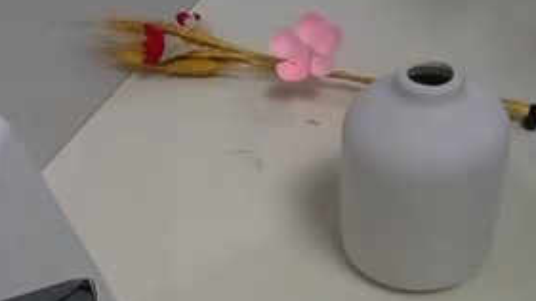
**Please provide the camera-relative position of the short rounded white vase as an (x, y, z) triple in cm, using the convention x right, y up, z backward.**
5.7, 4.4, -27.5

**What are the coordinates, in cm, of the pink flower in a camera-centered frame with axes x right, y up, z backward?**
2.0, 11.5, -42.0

